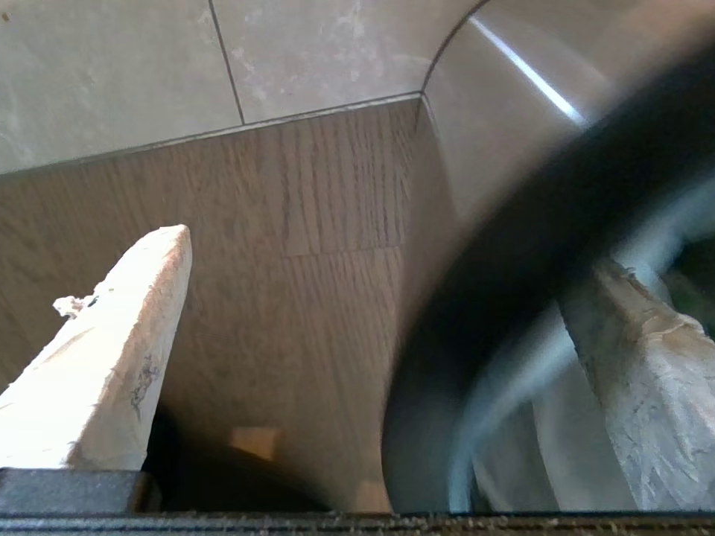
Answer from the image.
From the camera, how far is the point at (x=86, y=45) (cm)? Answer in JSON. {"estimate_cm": 42.7}
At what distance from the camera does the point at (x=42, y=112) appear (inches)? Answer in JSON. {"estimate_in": 18.2}
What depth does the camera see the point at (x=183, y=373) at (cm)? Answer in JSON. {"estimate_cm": 57.6}
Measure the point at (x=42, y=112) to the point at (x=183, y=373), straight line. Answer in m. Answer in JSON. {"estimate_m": 0.323}
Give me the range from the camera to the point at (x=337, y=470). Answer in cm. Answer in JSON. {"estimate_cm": 61.0}
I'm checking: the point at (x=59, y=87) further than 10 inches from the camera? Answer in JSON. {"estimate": true}
